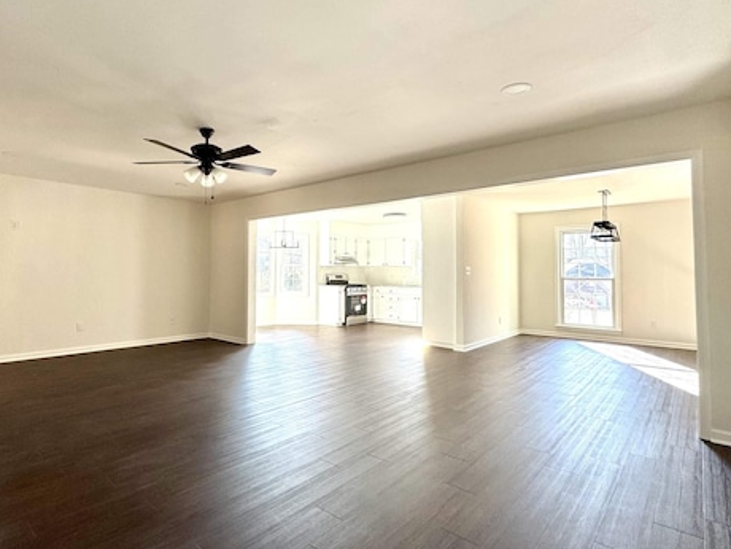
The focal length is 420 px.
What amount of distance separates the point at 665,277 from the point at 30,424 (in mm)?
9128

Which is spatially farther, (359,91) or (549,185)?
(549,185)

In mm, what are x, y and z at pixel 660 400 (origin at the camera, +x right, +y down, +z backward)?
(2847, 1214, -4545)

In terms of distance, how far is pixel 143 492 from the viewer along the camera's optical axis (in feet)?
7.67

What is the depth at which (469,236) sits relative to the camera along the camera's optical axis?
7.22 m

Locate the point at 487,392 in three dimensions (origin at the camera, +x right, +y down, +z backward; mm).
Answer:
(1232, 1215, -4639)

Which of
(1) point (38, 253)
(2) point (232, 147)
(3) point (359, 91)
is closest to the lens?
(3) point (359, 91)

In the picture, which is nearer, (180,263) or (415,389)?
(415,389)

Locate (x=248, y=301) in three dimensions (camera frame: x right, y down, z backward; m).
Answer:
(-2.09, 0.46, -7.24)

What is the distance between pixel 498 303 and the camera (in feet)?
27.0

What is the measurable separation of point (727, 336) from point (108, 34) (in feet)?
15.2

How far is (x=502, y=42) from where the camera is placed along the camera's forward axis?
243cm

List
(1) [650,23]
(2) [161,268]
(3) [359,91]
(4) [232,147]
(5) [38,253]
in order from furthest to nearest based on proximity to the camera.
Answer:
(2) [161,268] > (5) [38,253] > (4) [232,147] > (3) [359,91] > (1) [650,23]

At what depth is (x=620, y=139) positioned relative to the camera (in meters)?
3.82

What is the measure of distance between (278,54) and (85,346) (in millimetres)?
5871

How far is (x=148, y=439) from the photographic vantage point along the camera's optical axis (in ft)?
10.0

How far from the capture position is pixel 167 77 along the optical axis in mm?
2647

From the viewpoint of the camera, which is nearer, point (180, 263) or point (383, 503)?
point (383, 503)

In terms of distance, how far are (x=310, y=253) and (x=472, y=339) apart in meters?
4.45

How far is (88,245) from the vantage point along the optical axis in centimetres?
613

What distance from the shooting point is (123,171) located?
16.9ft

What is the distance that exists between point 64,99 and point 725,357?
533cm

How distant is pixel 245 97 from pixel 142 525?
277 cm
